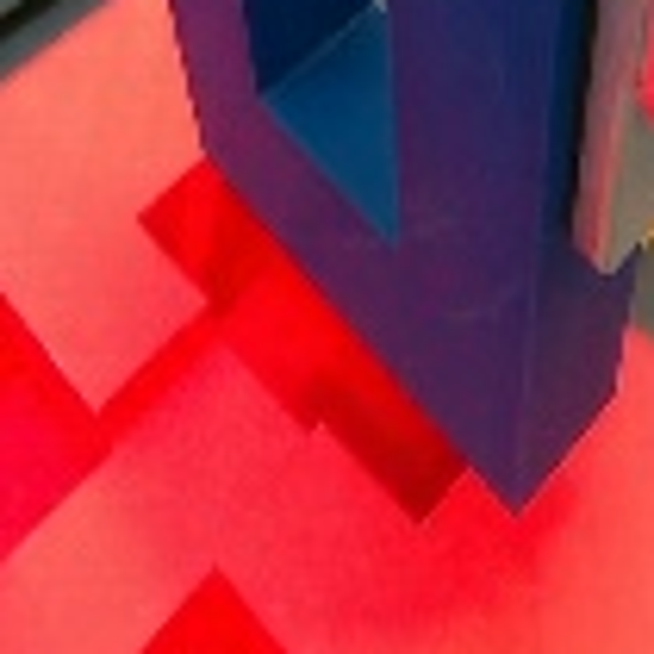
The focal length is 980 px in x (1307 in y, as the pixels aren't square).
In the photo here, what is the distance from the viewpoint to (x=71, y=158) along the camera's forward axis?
0.915 feet

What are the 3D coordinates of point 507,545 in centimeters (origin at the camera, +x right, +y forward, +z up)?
(3.9, 20.6, -3.5)

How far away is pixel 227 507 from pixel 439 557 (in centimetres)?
5.3

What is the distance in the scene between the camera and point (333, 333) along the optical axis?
0.281 m

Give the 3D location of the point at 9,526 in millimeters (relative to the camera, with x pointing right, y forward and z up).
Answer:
(-84, 276, -40)

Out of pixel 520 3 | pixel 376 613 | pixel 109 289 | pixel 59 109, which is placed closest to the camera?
pixel 520 3

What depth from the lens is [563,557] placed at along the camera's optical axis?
7.98 inches

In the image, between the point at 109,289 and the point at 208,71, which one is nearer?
the point at 208,71

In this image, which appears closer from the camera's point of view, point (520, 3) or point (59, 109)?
point (520, 3)

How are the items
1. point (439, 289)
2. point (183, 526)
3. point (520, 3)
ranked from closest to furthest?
point (520, 3), point (439, 289), point (183, 526)

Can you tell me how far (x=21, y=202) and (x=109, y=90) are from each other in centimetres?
3.7

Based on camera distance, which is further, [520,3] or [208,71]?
[208,71]

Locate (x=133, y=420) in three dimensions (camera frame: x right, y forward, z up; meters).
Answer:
(-0.046, 0.247, -0.017)

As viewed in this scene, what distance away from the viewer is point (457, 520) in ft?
0.690

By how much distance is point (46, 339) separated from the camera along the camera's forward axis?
25.0cm

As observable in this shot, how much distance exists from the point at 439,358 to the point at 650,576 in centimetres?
5.9

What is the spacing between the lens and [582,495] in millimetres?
209

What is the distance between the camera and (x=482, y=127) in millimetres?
140

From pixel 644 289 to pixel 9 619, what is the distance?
19.4cm

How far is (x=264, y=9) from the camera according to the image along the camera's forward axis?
191mm

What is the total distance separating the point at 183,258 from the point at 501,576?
12.7cm

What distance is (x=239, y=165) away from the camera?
225 mm

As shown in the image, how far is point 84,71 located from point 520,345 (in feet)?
0.590
